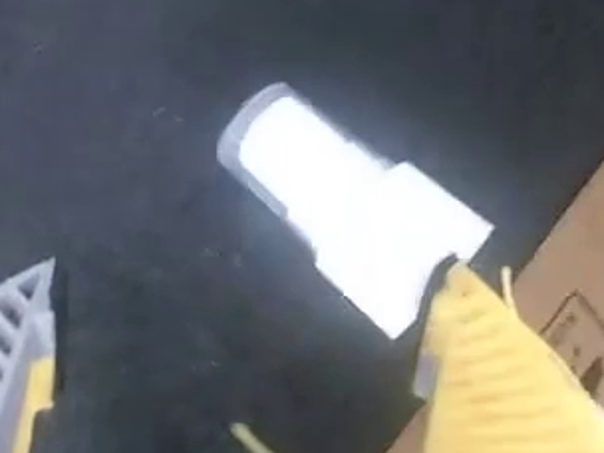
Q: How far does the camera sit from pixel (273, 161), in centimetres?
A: approx. 14.7 centimetres
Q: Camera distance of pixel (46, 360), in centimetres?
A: approx. 11.5 centimetres
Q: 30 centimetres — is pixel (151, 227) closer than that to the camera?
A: yes
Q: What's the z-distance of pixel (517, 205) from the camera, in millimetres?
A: approx. 167 millimetres
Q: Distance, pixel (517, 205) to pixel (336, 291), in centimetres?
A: approx. 3.5 centimetres
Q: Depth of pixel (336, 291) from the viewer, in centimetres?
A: approx. 17.0 centimetres
